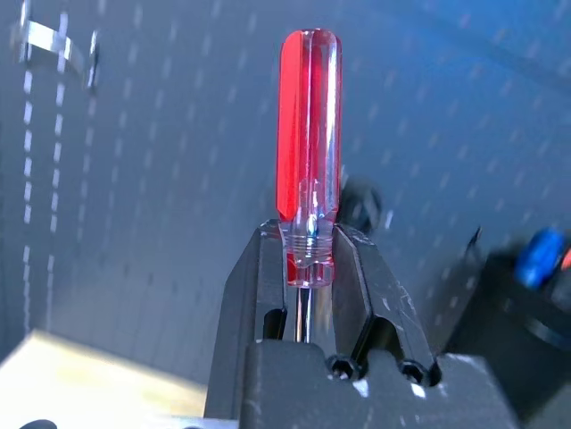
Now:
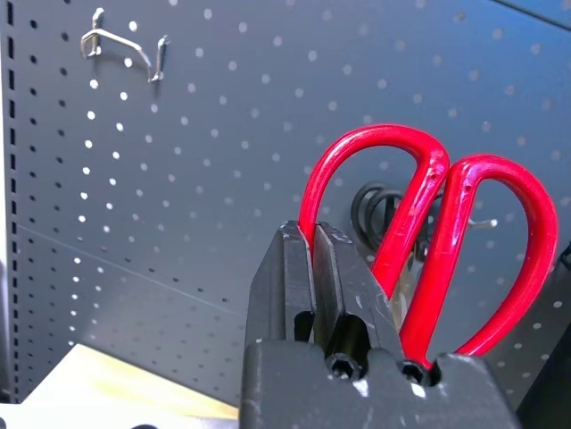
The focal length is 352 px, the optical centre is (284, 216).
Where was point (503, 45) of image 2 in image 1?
[412, 59]
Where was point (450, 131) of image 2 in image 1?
[369, 135]
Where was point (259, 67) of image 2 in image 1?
[191, 73]
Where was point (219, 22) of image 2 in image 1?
[152, 26]
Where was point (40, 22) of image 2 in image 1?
out of view
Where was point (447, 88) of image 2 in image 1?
[365, 96]
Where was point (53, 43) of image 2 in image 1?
out of view
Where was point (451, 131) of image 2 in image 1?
[370, 135]
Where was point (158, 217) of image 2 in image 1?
[105, 212]
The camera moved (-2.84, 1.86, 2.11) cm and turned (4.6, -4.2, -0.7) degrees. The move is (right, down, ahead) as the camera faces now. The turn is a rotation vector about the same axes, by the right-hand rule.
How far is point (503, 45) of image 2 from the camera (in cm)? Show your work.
In image 1: (412, 59)
Lens distortion: small
Corrected for the turn = (412, 59) rotated by (-4.6, 4.2, 0.7) degrees = (439, 89)
Shift in x = 439 - 503 = -64 px
Pixels from centre = 439 - 284 = 155 px
Depth = (focal length * move right - pixels from centre * move ahead) / shift = (352 * (-2.84) - 155 * 2.11) / (-64) = (-999.68 - 327.05) / (-64) = -1326.73 / (-64) = 20.7 cm
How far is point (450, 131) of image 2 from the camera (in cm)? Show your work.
In image 1: (369, 135)
Lens distortion: small
Corrected for the turn = (369, 135) rotated by (-4.6, 4.2, 0.7) degrees = (396, 164)
Shift in x = 396 - 450 = -54 px
Pixels from centre = 396 - 284 = 112 px
Depth = (focal length * move right - pixels from centre * move ahead) / shift = (352 * (-2.84) - 112 * 2.11) / (-54) = (-999.68 - 236.32) / (-54) = -1236 / (-54) = 22.9 cm
